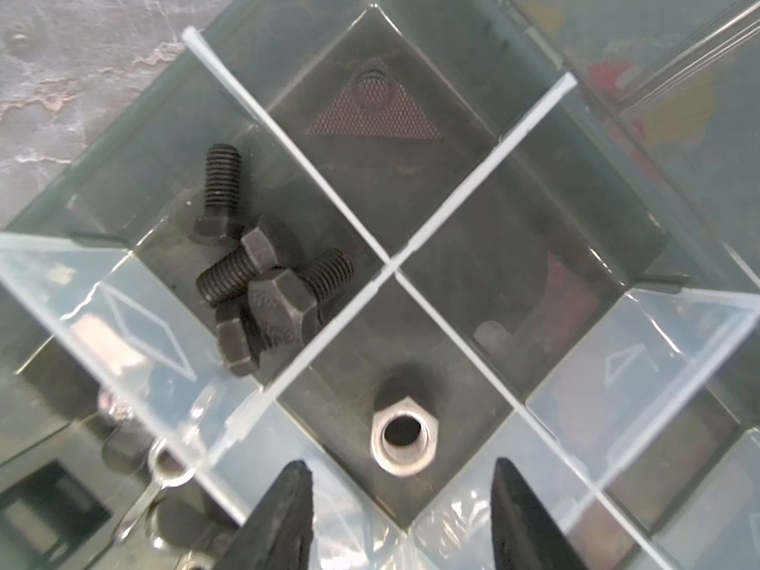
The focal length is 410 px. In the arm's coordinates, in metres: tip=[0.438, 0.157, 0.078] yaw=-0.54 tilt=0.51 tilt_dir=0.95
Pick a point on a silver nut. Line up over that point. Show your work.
Silver nut: at (404, 430)
Going straight down, the gripper lands at: (391, 423)
Offset right in the picture ≈ 0.005 m
Offset up in the picture ≈ -0.006 m
Picture right, in the arm's axes = (cos(yaw), sin(yaw)) = (cos(-0.54), sin(-0.54)) = (0.858, -0.514)
Picture up, in the arm's axes = (-sin(yaw), cos(yaw)) = (0.514, 0.858)
Move = offset right × picture right + offset up × picture up = 0.005 × (0.858, -0.514) + (-0.006) × (0.514, 0.858) = (0.001, -0.008) m
Target = tip + move = (0.438, 0.157) + (0.001, -0.008) = (0.439, 0.149) m
Length of the move = √(0.001² + (-0.008)²) = 0.008 m
Lined up already (within 0.02 m)? 0.008 < 0.02, so yes
